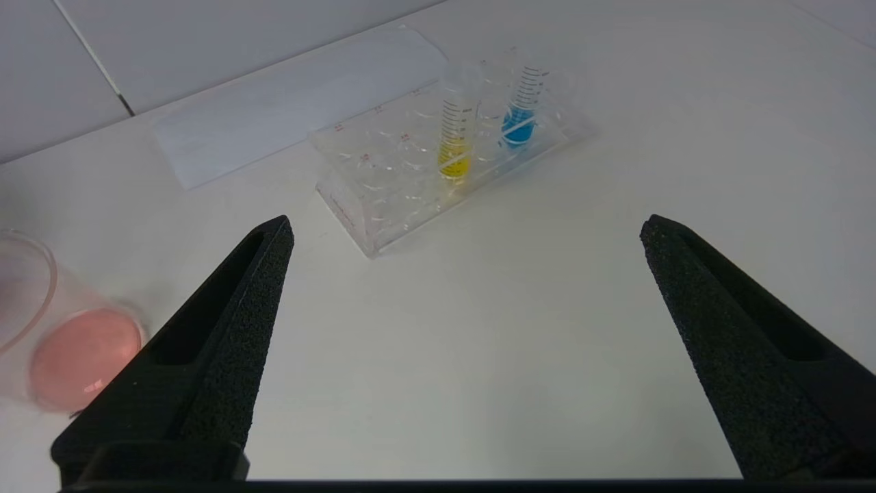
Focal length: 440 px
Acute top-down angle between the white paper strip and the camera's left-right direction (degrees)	38
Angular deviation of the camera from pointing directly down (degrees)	30
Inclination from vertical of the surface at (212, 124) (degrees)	84
